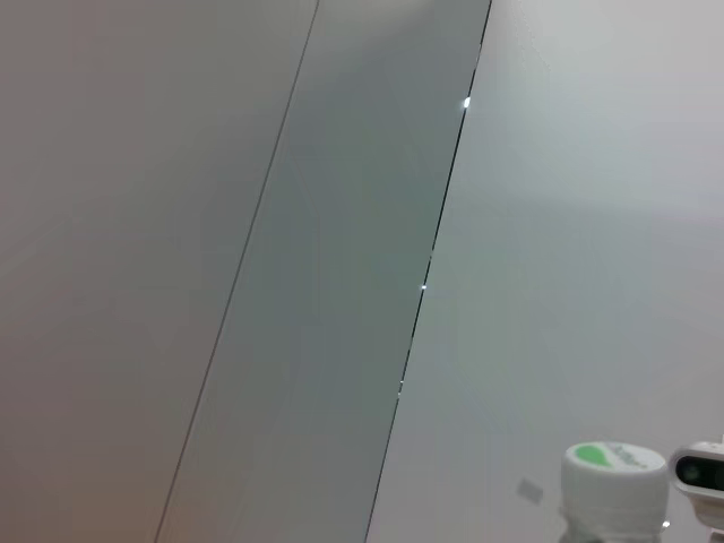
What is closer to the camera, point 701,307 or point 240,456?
point 240,456

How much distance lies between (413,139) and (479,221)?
17.3 cm

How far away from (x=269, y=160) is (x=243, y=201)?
0.06 meters

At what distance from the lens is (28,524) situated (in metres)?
0.47

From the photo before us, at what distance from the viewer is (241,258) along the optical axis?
0.64 meters

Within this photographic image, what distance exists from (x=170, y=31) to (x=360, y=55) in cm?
29.5

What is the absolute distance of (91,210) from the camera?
0.49 meters

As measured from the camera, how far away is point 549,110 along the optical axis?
1.02 m

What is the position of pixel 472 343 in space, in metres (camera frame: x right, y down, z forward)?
(0.166, 0.097, 0.974)

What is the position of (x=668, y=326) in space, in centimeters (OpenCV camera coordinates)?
(40.0, 6.6, 88.7)

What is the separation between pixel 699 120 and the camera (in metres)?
0.94

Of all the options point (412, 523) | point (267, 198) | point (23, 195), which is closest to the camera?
point (23, 195)

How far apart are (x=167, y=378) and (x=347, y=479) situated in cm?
37.7

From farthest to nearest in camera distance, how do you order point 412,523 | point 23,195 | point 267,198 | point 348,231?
1. point 412,523
2. point 348,231
3. point 267,198
4. point 23,195

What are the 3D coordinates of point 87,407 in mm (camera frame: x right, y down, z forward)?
(-195, 98, 507)

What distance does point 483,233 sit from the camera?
1.01 metres

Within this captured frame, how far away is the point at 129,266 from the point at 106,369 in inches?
3.10

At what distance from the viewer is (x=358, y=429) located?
0.89 metres

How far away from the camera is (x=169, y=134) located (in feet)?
1.79

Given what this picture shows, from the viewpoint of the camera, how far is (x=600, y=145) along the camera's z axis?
3.215 feet

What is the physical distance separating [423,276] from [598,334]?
10.00 inches

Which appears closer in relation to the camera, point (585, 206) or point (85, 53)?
point (85, 53)

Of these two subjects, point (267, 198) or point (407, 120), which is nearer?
point (267, 198)
